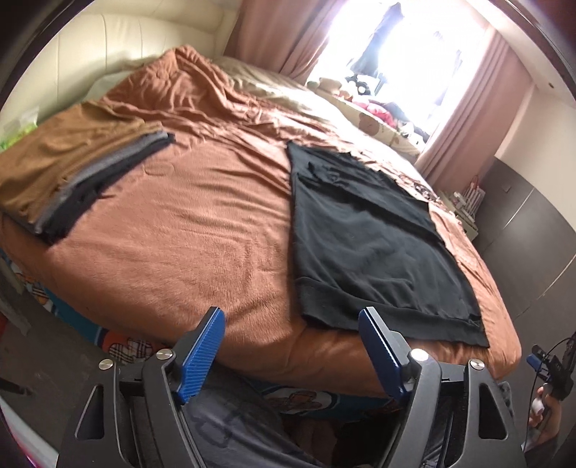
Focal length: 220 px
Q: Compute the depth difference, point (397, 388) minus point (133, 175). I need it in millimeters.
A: -219 millimeters.
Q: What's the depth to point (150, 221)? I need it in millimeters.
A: 234 millimeters.
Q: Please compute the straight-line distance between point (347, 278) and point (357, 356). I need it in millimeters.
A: 103 millimeters.
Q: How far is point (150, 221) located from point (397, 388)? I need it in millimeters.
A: 283 millimeters.
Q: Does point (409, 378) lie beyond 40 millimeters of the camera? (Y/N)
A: Y.
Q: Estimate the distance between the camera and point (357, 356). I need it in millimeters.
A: 220 millimeters.
